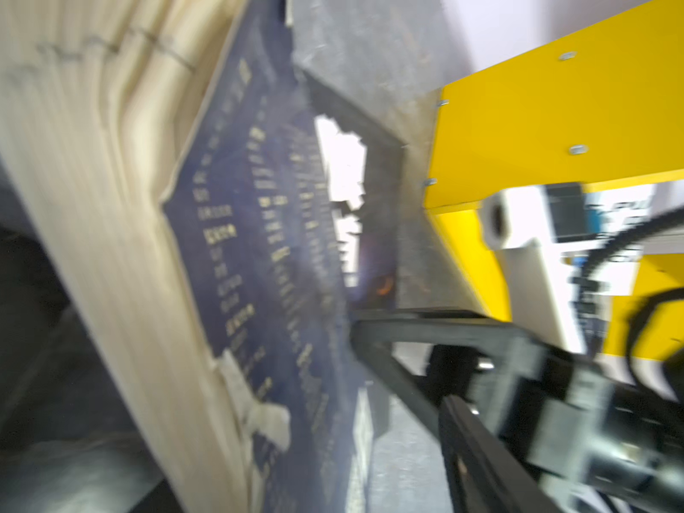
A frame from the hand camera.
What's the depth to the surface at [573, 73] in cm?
approximately 29.7 cm
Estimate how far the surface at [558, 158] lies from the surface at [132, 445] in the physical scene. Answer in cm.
approximately 35.2 cm
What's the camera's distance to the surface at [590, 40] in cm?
approximately 30.4 cm
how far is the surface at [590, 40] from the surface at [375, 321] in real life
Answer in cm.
approximately 38.1 cm
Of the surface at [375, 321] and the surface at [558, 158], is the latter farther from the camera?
yep
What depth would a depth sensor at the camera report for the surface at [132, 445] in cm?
approximately 10.4 cm
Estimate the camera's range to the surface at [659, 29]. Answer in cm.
approximately 26.7 cm
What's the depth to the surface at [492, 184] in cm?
approximately 29.2 cm
